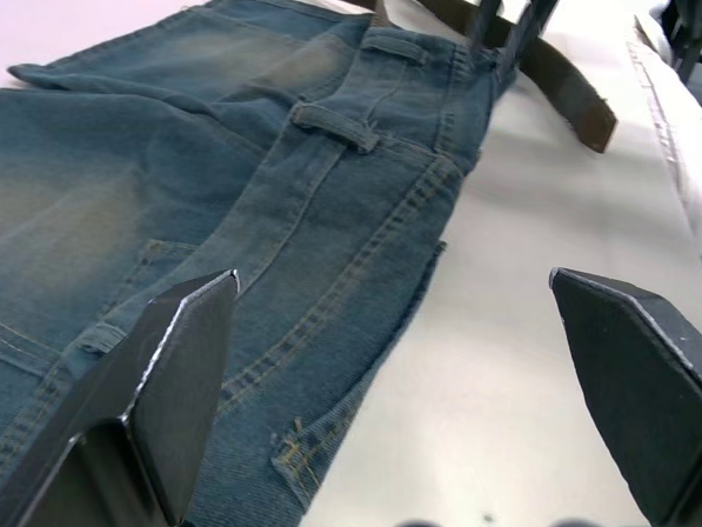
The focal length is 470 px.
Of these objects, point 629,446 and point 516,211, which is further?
point 516,211

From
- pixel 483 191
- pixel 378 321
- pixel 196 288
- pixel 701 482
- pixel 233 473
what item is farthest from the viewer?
pixel 483 191

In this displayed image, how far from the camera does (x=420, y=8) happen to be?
1.561 ft

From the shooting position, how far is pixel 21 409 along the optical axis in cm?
20.1

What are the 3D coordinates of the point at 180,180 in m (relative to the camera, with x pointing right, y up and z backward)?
(-0.111, 0.054, -0.301)

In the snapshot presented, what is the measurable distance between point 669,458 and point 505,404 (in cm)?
14.8

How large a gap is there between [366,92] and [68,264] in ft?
0.767

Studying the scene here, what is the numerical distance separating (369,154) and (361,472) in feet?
0.621

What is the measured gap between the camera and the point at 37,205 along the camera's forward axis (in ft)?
0.941

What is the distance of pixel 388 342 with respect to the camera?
0.731ft

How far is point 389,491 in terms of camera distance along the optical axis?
18.5 centimetres

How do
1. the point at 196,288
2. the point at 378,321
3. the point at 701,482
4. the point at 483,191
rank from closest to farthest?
the point at 701,482
the point at 196,288
the point at 378,321
the point at 483,191

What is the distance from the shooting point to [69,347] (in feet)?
0.696

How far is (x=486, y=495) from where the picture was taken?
0.599ft

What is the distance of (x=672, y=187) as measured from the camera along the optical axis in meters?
0.306

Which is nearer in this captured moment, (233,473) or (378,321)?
(233,473)

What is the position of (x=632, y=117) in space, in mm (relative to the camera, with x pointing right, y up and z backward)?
(226, 118, -364)

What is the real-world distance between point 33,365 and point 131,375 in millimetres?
194

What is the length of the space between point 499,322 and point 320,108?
0.180 m

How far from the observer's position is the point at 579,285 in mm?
92

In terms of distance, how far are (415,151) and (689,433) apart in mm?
254

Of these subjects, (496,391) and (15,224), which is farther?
(15,224)

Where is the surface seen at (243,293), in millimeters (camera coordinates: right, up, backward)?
(-54, -15, -233)
